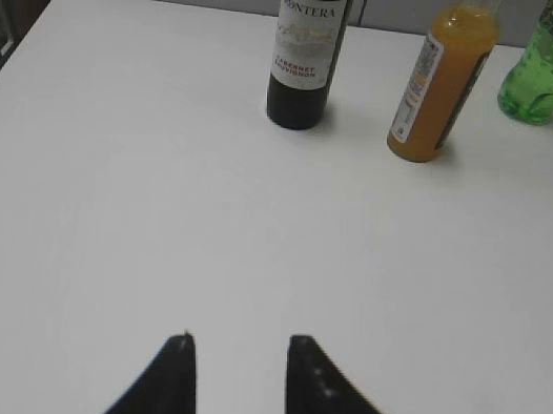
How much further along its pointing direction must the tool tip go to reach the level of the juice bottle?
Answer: It's 0.369 metres.
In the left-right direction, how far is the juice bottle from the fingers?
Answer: My estimate is 0.176 metres right.
